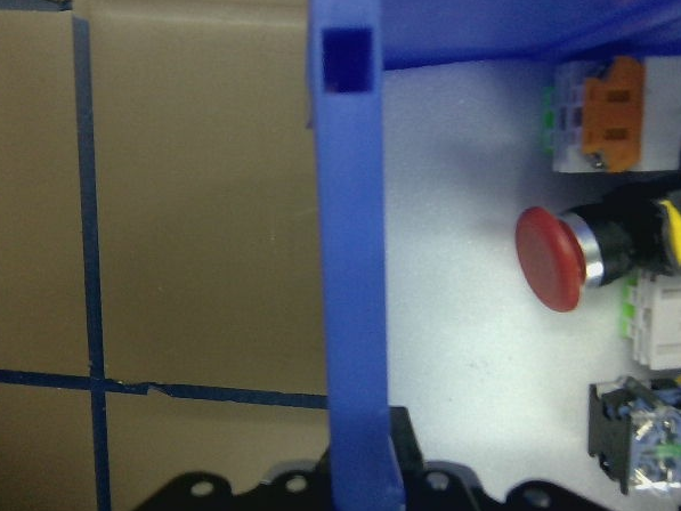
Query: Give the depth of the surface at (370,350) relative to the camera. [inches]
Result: 3.8 in.
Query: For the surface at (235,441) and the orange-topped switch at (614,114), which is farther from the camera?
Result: The surface at (235,441).
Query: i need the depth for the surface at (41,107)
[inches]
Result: 12.5 in.
